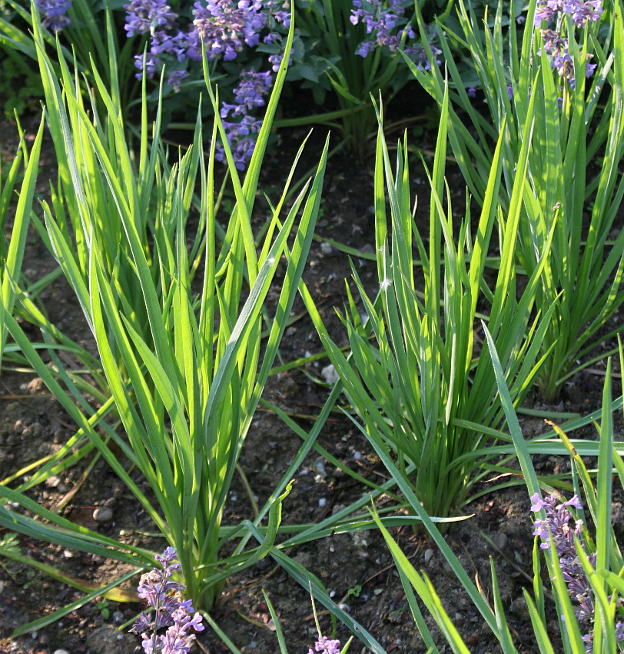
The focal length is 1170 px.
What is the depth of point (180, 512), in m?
1.065
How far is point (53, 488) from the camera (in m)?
1.246
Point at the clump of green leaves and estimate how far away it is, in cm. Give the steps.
Position in the image: (435, 331)
Edge pixels: (429, 512), (447, 94)
Span in the image = √((447 − 429)² + (512 − 94)²) = 418 px
Actual span ≈ 40.0 cm
Distance from the camera = focal length × actual span ÷ span in the image = 1170 × 40.0 ÷ 418 = 112.0 cm
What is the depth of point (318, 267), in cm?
147.1
